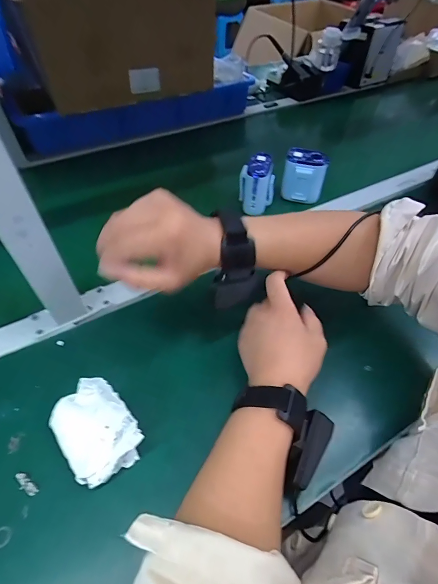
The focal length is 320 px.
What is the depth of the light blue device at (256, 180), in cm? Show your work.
Endpoints: (258, 153), (256, 215)
Physical size ≈ 10.7 cm
Size in the image = √((258 - 256)² + (215 - 153)²) = 62 px
Depth = focal length × physical size / size in the image = 320 × 10.7 / 62 = 55.2 cm
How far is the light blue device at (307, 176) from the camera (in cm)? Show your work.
Endpoints: (309, 149), (298, 203)
Physical size ≈ 9.6 cm
Size in the image = √((309 - 298)² + (203 - 149)²) = 55 px
Depth = focal length × physical size / size in the image = 320 × 9.6 / 55 = 55.9 cm
